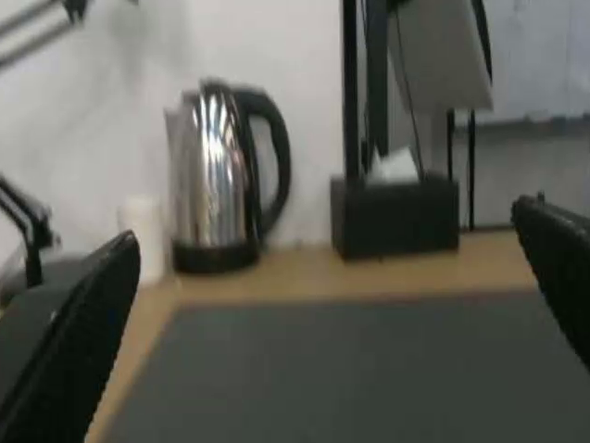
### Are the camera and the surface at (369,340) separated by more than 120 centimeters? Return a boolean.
false

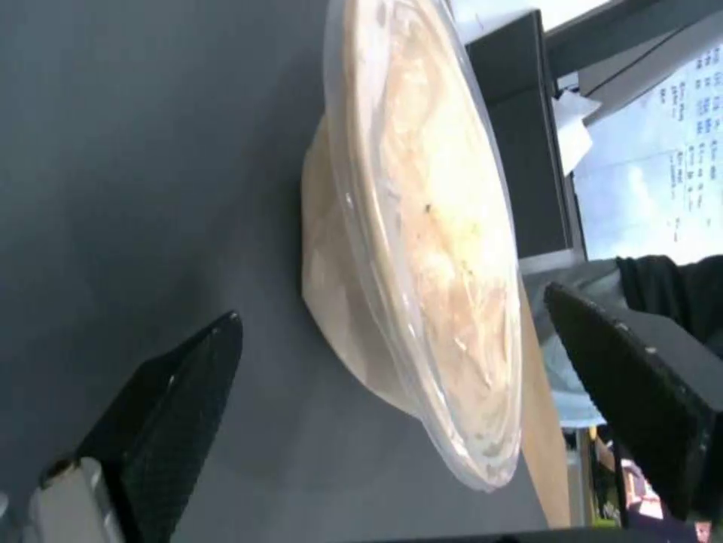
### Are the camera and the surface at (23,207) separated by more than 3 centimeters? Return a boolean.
true

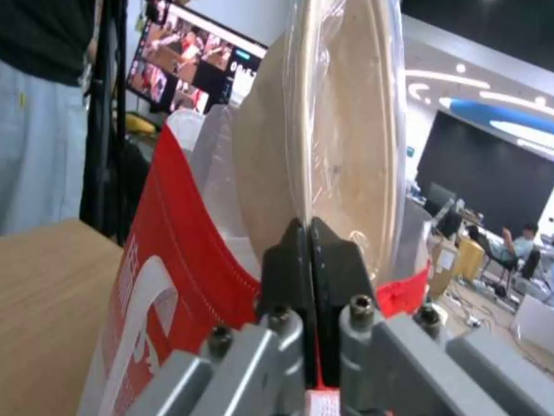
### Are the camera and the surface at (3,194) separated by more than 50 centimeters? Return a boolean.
true

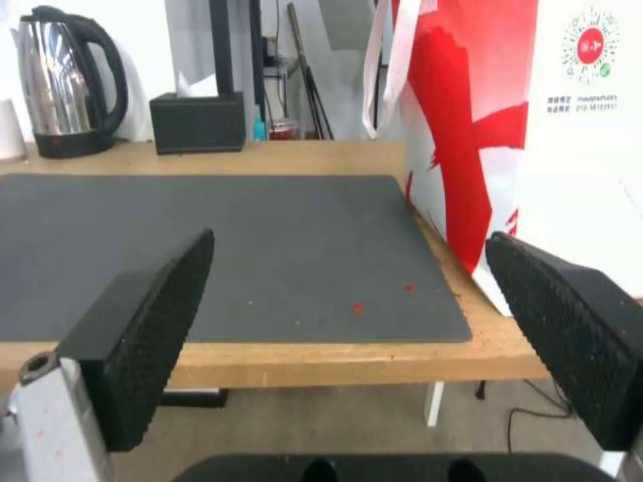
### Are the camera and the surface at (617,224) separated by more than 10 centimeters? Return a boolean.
true

